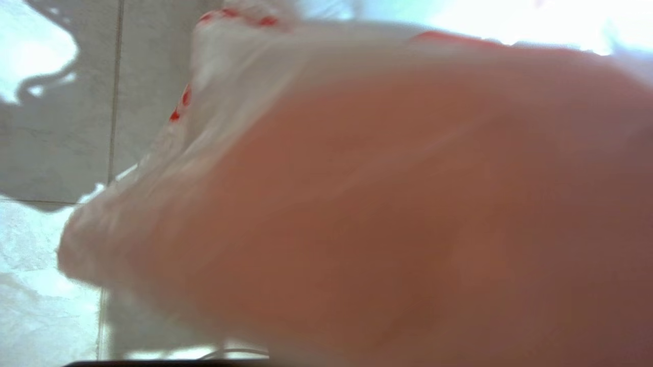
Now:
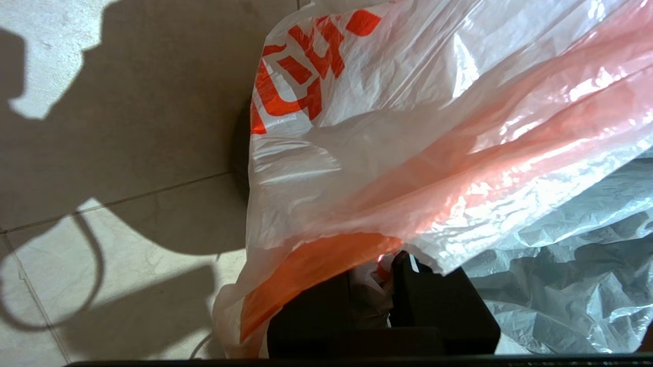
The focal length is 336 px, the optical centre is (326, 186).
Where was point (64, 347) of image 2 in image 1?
[103, 315]
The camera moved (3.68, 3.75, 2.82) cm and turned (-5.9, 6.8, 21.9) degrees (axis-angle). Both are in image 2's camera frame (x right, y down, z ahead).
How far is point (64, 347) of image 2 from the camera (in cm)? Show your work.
Same point in image 1: (103, 315)
Lens distortion: small
Without the rotation = (103, 315) rotated by (5.9, -6.8, -21.9) degrees = (116, 368)
Shift in x = 116 − 64 = 52 px
Pixels from centre = 116 − 326 = -210 px
Depth = (focal length × move right − pixels from centre × move ahead) / shift = (336 × 3.68 − (-210) × 2.82) / 52 = (1236.48 − (-592.2)) / 52 = 1828.68 / 52 = 35.2 cm
